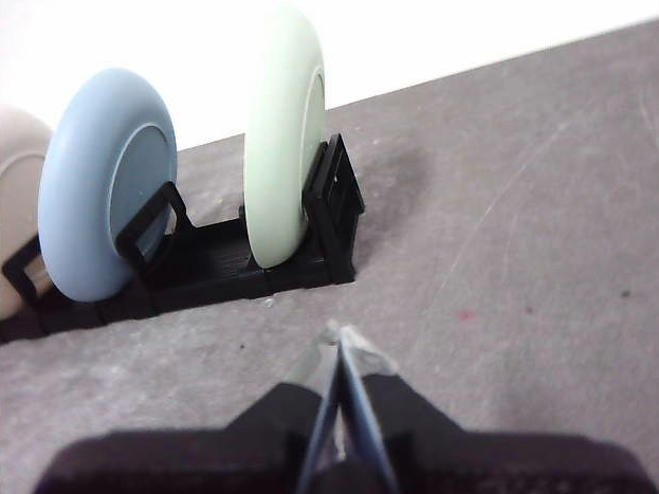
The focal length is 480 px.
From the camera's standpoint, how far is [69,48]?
0.779 meters

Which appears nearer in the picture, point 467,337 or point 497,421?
point 497,421

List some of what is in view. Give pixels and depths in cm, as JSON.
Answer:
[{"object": "black plate rack", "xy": [221, 257], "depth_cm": 46.2}, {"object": "pale green plate", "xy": [282, 143], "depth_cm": 29.1}, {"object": "blue plate", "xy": [105, 183], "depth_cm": 35.1}, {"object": "yellow plate", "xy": [13, 205], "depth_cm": 42.7}]

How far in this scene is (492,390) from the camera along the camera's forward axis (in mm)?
251

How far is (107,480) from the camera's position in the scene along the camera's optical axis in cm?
5.3

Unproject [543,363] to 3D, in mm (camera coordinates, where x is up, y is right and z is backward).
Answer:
(-62, 114, -254)

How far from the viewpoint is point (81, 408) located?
34.7cm

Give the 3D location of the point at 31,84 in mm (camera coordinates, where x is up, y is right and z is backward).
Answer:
(276, -505, -821)

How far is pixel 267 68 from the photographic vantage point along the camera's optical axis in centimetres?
28.6

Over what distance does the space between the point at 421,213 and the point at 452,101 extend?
0.268 metres

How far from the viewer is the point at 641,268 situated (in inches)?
11.21

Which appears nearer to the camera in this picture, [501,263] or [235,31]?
[501,263]

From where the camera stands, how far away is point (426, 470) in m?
0.053

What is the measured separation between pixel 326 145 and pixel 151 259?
190mm

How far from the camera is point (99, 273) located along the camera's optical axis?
0.380 meters

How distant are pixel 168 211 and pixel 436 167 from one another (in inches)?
10.63

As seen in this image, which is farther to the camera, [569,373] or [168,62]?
[168,62]

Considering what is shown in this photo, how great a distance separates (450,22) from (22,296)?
0.632 meters
